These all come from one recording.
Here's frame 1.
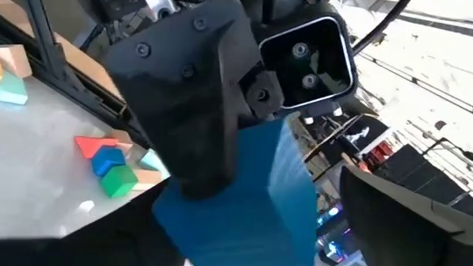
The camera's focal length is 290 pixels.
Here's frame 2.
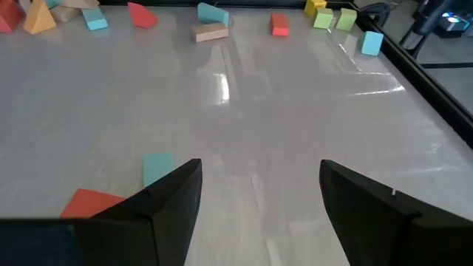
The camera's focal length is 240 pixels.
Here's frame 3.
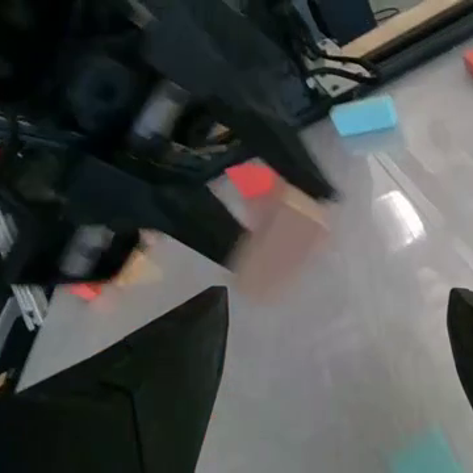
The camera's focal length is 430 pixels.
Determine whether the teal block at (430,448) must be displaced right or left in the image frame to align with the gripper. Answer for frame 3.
Left
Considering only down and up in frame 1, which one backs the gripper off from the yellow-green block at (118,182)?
Up
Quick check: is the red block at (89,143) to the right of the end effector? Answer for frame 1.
No
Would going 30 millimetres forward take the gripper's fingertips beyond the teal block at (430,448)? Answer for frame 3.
No
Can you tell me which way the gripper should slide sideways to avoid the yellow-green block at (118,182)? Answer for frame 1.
Right
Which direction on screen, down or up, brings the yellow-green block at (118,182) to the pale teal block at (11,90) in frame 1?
Up
